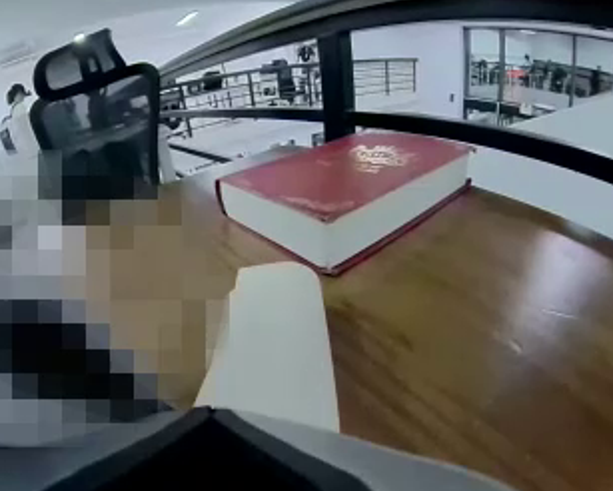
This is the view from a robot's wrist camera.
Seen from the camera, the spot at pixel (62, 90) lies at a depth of 71.1 cm.
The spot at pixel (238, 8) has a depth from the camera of 386.2 cm.
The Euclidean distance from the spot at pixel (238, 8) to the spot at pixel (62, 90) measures 436.7 cm.
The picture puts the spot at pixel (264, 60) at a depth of 459.6 cm.
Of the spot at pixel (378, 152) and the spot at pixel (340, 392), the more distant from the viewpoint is the spot at pixel (378, 152).
